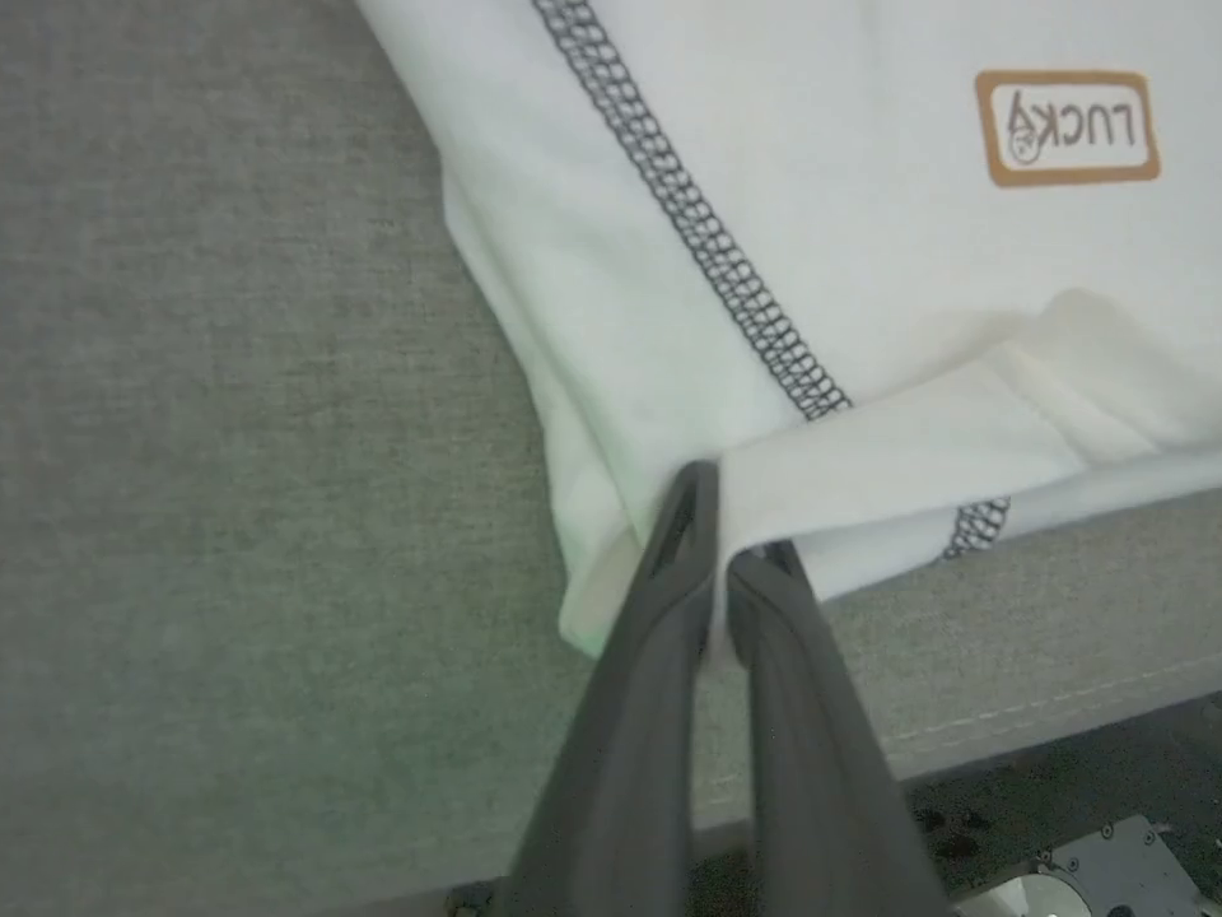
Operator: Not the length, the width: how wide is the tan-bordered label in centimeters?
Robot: 2.4 cm
